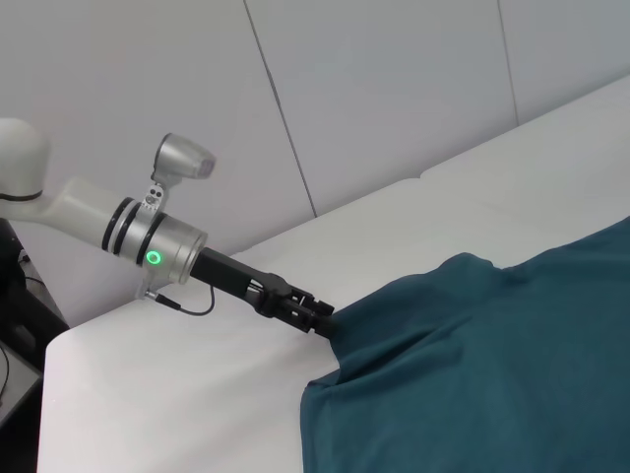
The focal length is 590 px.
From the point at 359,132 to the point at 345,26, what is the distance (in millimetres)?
155

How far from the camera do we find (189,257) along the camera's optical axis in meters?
0.545

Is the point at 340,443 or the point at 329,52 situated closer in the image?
the point at 340,443

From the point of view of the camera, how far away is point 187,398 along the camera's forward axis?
0.596 metres

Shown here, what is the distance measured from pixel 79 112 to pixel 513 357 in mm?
601

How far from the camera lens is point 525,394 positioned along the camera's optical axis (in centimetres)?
45.3

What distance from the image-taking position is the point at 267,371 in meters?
0.594

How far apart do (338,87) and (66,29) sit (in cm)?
36.7

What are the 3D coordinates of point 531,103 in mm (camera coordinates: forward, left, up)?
(1007, -353, 225)

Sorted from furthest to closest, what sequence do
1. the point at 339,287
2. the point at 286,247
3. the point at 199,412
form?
1. the point at 286,247
2. the point at 339,287
3. the point at 199,412

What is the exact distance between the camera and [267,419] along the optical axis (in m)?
0.530

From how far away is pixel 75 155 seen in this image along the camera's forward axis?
0.785m

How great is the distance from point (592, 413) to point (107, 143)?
0.651m

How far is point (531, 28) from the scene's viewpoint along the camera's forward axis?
0.949 meters

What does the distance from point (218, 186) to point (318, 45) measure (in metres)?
0.247

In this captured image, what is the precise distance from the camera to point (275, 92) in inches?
33.48

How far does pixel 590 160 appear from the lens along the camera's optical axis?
0.791m

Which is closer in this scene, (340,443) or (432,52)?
(340,443)

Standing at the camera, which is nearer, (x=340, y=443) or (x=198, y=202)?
(x=340, y=443)

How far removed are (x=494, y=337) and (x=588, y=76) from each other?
2.237ft

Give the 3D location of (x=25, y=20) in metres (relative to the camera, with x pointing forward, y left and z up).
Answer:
(0.713, 0.351, 0.259)

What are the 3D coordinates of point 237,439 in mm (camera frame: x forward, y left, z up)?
(519, 72, -174)

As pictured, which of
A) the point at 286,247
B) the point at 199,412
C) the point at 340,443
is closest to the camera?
the point at 340,443
